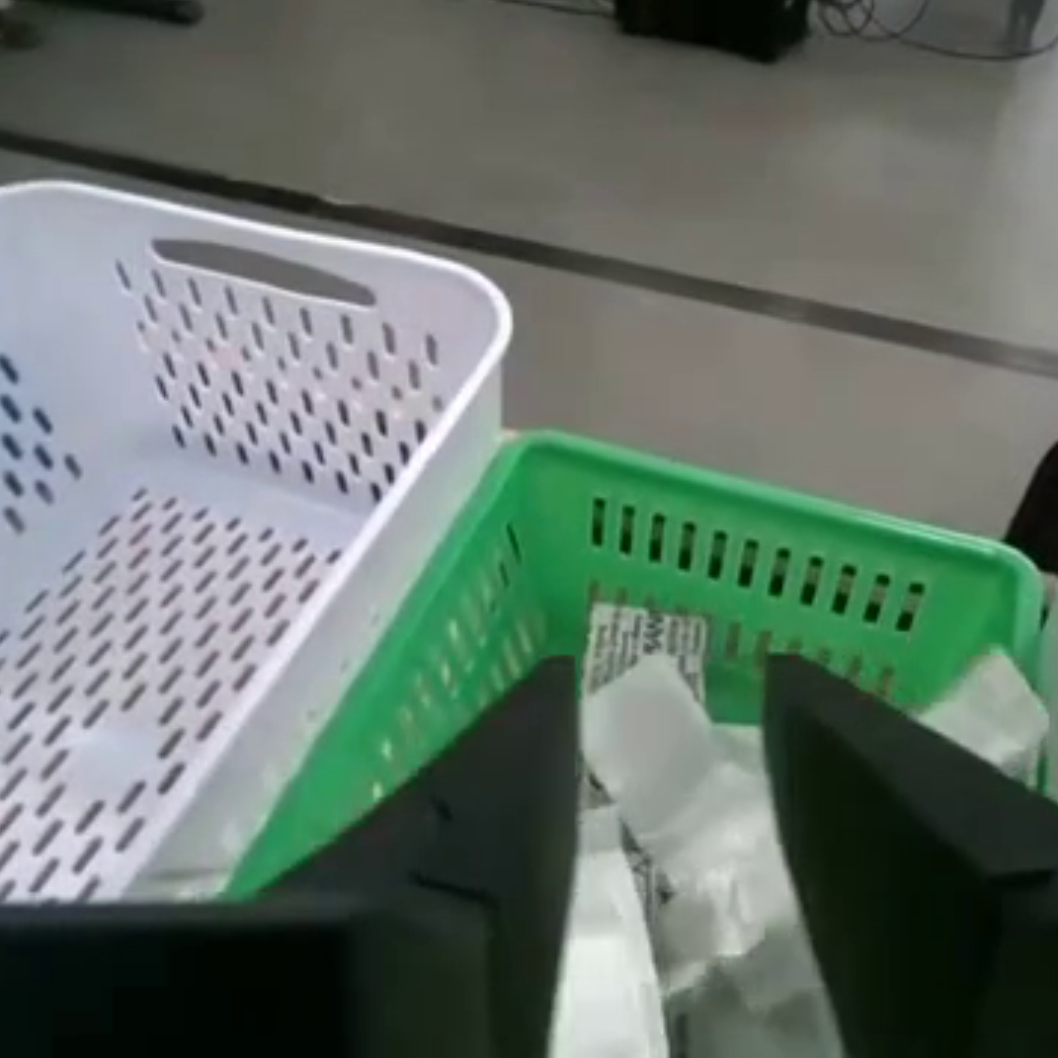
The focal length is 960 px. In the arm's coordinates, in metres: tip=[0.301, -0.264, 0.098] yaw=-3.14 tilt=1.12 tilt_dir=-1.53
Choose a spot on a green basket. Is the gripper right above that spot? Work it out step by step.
Green basket: at (843, 585)
Where the gripper would land: (682, 970)
Offset right in the image ≈ 0.038 m
Offset up in the image ≈ 0.070 m
Image right, in the arm's axes = (cos(yaw), sin(yaw)) = (cos(-3.14), sin(-3.14)) = (-1.000, -0.002)
Image up, in the arm's axes = (-sin(yaw), cos(yaw)) = (0.002, -1.000)
Move = offset right × image right + offset up × image up = 0.038 × (-1.000, -0.002) + 0.070 × (0.002, -1.000) = (-0.038, -0.070) m
Goal = tip + move = (0.301, -0.264) + (-0.038, -0.070) = (0.263, -0.334) m
Distance to move = √((-0.038)² + (-0.070)²) = 0.080 m
Lined up (within 0.02 m)? 0.080 ≥ 0.02, so no
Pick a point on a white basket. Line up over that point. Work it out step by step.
White basket: at (51, 484)
Where the gripper would land: (682, 970)
Offset right in the image ≈ -0.169 m
Offset up in the image ≈ 0.127 m
Image right, in the arm's axes = (cos(yaw), sin(yaw)) = (cos(-3.14), sin(-3.14)) = (-1.000, -0.002)
Image up, in the arm's axes = (-sin(yaw), cos(yaw)) = (0.002, -1.000)
Move = offset right × image right + offset up × image up = -0.169 × (-1.000, -0.002) + 0.127 × (0.002, -1.000) = (0.169, -0.127) m
Goal = tip + move = (0.301, -0.264) + (0.169, -0.127) = (0.470, -0.391) m
Distance to move = √(0.169² + (-0.127)²) = 0.211 m
Lined up to begin with (within 0.02 m)? 0.211 ≥ 0.02, so no
